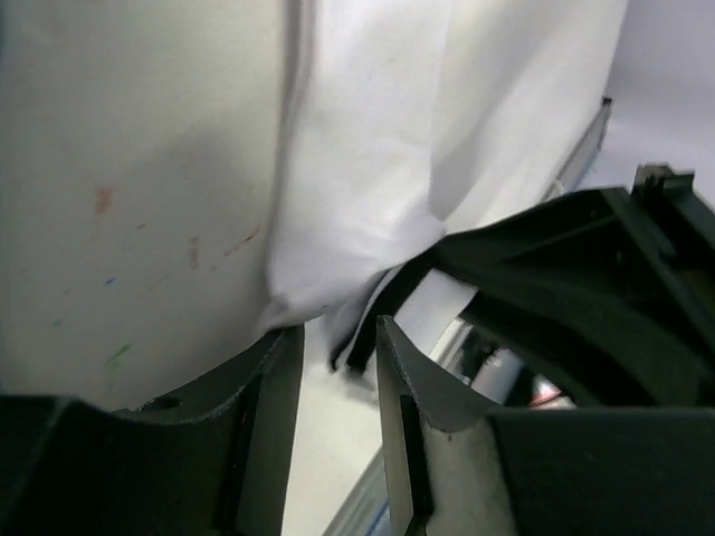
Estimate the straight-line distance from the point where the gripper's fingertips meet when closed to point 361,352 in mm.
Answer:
32

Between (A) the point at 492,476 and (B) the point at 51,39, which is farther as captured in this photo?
(B) the point at 51,39

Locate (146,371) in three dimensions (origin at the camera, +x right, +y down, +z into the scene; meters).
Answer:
(-0.054, 0.026, 0.113)

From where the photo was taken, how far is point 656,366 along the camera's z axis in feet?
0.399

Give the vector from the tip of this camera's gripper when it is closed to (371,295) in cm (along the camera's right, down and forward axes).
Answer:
(1.2, -0.8, 3.2)

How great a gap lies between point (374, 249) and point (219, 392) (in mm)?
98

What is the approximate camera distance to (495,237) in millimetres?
192

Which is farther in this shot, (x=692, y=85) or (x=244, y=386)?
(x=692, y=85)

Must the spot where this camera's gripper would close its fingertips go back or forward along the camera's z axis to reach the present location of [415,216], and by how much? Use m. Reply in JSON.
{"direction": "forward", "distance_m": 0.032}

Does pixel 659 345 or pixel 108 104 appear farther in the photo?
pixel 659 345

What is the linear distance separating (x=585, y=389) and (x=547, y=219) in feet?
0.236

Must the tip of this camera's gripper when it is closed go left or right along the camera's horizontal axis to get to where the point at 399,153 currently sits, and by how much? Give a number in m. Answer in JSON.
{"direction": "right", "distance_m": 0.022}

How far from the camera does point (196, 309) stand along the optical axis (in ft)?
0.390

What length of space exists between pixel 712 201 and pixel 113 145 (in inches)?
26.69

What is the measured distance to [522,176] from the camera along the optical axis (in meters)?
0.337

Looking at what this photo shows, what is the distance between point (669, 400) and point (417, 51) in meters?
0.136

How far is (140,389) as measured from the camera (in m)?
0.113

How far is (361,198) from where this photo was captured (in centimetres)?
15.7

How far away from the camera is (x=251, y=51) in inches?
4.07

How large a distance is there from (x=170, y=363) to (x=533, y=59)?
0.263 metres

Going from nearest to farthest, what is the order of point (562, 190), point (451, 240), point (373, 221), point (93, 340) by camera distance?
point (93, 340) → point (373, 221) → point (451, 240) → point (562, 190)

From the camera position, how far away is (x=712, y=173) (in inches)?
20.53

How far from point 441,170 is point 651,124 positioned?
0.464 m

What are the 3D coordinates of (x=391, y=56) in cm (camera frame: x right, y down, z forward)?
(1.2, -7.2, 14.6)

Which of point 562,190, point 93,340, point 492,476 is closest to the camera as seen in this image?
point 492,476

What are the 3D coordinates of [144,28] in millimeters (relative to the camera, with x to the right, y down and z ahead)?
(-40, -46, 83)

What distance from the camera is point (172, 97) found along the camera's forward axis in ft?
0.302
